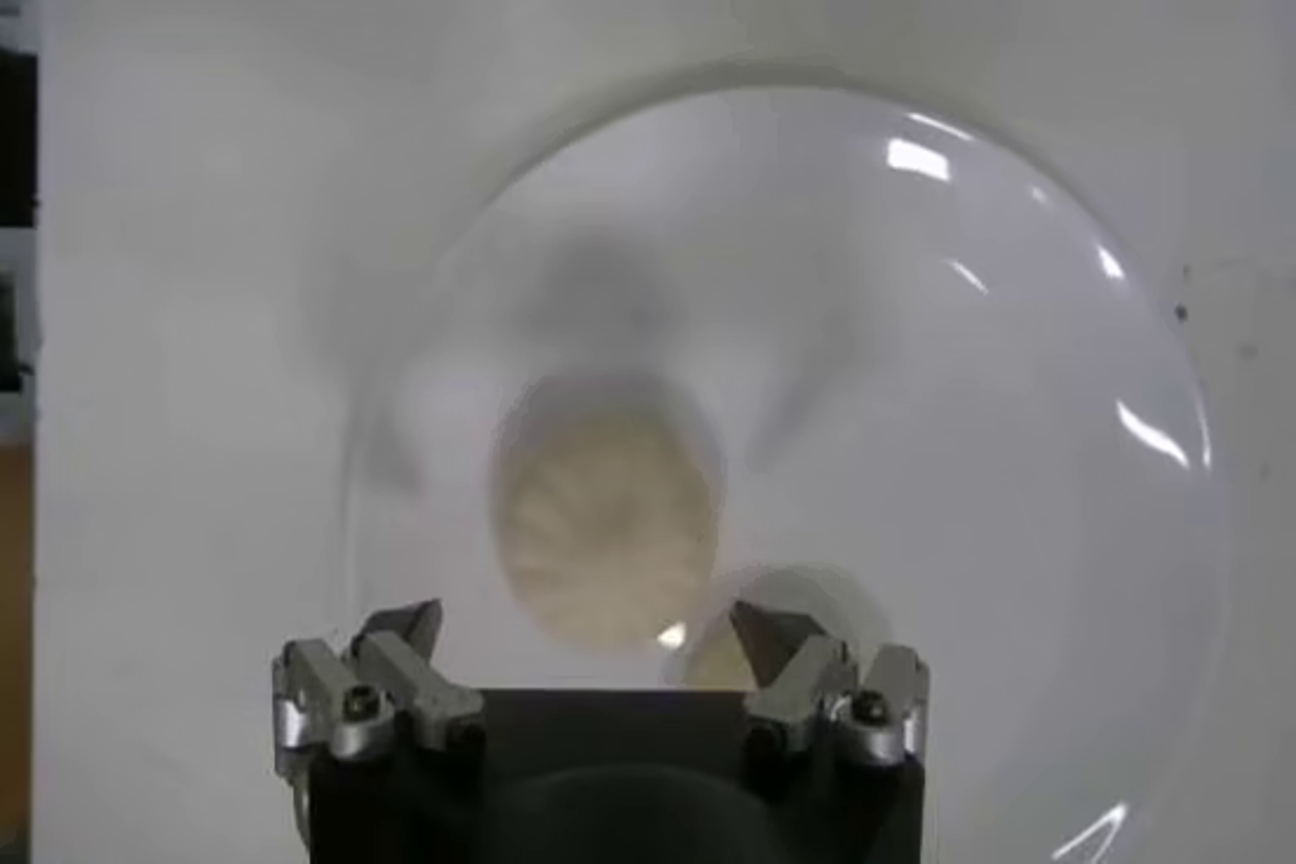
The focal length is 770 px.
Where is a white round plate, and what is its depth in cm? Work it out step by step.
Location: (787, 252)
Endpoints: (435, 301), (1221, 592)
Size in pixels = √((1221 − 435)² + (592 − 301)²) = 838 px
Actual size ≈ 31.3 cm
Depth = focal length × actual size / size in pixels = 770 × 31.3 / 838 = 28.8 cm
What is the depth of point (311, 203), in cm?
28.2
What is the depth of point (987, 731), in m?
0.29
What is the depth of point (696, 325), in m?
0.28
